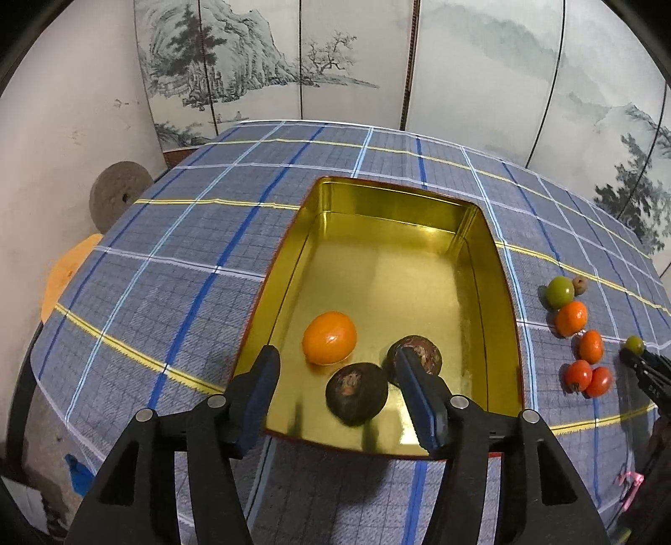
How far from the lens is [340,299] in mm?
218

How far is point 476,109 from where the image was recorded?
2.035 ft

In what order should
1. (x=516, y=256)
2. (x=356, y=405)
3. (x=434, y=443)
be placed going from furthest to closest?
(x=516, y=256)
(x=356, y=405)
(x=434, y=443)

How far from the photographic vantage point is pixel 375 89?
2.342ft

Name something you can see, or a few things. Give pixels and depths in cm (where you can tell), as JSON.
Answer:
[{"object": "dark brown fruit", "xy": [357, 394], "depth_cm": 14.4}, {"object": "painted folding screen", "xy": [294, 55]}, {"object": "gold-lined tin", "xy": [474, 235], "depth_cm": 24.2}, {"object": "blue plaid tablecloth", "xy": [168, 260], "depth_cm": 24.4}]

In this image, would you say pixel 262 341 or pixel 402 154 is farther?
pixel 402 154

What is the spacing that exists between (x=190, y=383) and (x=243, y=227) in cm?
17.9

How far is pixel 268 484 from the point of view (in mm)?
126

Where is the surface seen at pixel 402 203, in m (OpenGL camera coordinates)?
(0.071, 0.086, -0.260)

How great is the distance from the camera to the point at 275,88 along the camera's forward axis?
890 millimetres

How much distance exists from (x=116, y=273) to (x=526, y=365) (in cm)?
45.2

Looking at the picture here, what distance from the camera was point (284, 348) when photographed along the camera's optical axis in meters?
0.189

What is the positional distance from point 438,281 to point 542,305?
135 mm

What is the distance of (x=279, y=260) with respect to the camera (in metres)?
0.184

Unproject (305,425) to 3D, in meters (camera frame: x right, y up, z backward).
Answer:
(-0.021, -0.097, -0.155)

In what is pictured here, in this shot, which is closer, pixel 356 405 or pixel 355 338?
pixel 356 405

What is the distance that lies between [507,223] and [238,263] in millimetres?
351

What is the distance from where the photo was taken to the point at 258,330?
161 millimetres
